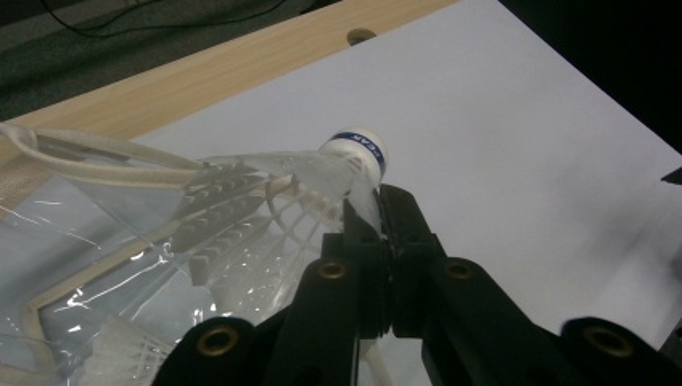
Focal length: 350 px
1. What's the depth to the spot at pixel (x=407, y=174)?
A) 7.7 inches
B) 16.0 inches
B
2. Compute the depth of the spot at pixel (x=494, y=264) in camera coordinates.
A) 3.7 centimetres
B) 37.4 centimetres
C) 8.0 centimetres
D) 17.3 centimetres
B
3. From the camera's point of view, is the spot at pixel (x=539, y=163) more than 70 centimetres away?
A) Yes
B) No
B
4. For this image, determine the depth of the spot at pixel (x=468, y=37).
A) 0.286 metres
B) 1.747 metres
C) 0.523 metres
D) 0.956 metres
C
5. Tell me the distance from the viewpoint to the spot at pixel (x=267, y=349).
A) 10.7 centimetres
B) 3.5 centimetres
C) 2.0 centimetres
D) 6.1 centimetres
D
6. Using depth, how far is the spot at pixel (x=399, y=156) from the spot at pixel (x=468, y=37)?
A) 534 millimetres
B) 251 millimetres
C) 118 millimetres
B
